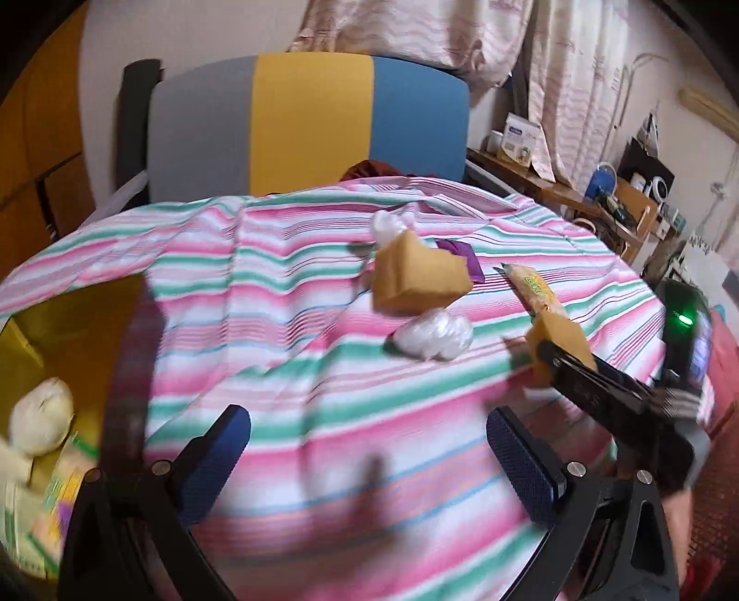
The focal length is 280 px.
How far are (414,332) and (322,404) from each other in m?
0.085

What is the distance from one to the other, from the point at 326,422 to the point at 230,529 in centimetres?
9.4

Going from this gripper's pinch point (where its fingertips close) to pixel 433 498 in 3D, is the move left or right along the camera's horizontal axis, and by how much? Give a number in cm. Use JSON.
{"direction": "right", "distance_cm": 4.0}

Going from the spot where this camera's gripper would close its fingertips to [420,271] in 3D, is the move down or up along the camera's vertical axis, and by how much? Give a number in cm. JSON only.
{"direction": "up", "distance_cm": 7.6}

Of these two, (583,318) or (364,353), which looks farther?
(583,318)

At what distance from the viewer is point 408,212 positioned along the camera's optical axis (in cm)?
37.7

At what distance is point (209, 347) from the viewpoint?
0.664 ft

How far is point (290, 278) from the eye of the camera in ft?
0.950

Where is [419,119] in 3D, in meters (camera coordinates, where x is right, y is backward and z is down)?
(0.174, -0.757, -0.683)

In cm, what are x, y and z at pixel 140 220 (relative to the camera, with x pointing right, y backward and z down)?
(-36.5, -32.6, -16.6)

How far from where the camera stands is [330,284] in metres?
0.275

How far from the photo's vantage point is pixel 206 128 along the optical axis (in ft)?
2.015

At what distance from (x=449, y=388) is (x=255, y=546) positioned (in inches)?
6.87

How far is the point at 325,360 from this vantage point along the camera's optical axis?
20.4 cm

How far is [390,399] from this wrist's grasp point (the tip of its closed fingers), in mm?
68

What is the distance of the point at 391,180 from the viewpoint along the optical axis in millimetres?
446

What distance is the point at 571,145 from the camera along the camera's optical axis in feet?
3.147

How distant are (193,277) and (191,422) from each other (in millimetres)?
171

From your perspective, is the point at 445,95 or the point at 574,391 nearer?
the point at 574,391

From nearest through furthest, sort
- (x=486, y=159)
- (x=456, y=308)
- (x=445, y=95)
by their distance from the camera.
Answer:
(x=456, y=308) < (x=445, y=95) < (x=486, y=159)

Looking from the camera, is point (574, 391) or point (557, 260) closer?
point (574, 391)

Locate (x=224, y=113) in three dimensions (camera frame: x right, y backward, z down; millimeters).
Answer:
(-433, -606, -638)

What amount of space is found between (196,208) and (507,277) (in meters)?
0.470

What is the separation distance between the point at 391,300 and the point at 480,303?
0.124 meters

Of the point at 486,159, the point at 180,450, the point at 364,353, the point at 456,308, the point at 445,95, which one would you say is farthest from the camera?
the point at 486,159

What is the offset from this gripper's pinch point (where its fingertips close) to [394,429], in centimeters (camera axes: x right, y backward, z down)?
(1.8, -4.7, 3.5)

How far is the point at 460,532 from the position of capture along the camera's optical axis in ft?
0.427
